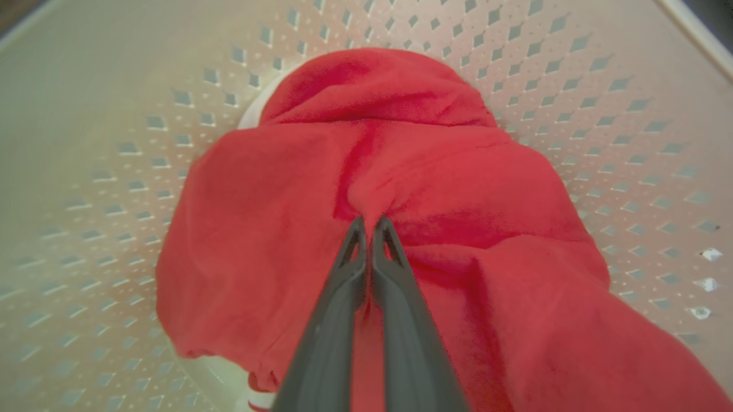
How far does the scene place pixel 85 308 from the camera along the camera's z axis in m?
0.123

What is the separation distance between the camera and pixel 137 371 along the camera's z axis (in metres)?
0.153

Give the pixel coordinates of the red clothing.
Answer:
(401, 171)

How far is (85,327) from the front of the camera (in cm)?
12.5

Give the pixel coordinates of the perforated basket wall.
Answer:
(115,143)

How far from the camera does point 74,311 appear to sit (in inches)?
4.65
